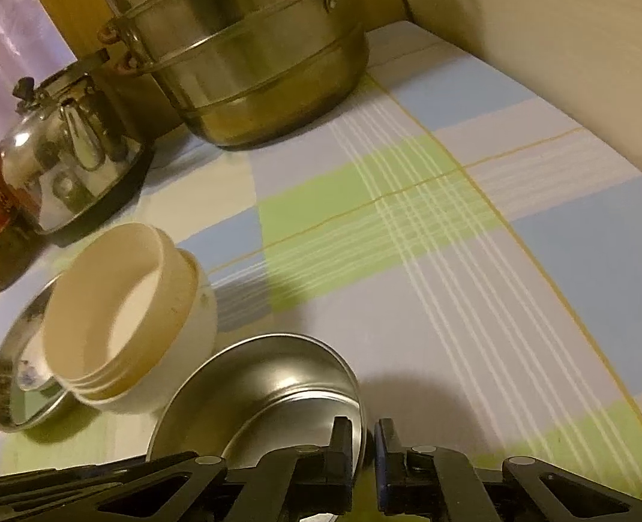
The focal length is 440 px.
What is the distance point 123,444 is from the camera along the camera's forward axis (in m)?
0.290

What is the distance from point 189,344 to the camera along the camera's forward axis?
0.252 metres

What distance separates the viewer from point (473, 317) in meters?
0.247

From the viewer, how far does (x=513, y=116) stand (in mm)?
364

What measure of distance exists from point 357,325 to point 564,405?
0.135 m

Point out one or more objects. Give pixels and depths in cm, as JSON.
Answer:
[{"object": "large steel steamer pot", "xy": [242, 33], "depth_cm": 40.2}, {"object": "kettle", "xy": [68, 147], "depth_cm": 50.6}, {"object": "steel bowl", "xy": [266, 387], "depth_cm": 20.1}]

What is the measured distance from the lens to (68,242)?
1.908 ft

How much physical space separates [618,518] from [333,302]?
0.817ft

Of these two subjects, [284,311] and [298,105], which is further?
[298,105]

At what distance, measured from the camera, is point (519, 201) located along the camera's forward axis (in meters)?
0.293

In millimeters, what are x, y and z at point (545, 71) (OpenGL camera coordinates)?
(201, 182, -350)

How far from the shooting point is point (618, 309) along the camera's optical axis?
0.679 feet

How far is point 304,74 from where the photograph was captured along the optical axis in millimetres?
446

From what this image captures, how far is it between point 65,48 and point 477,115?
58.22 inches

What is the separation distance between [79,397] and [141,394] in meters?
0.047

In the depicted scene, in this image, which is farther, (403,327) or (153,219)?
(153,219)

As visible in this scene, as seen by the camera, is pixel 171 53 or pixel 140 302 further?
pixel 171 53

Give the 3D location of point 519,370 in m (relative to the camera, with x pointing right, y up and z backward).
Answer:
(0.103, -0.055, -0.212)
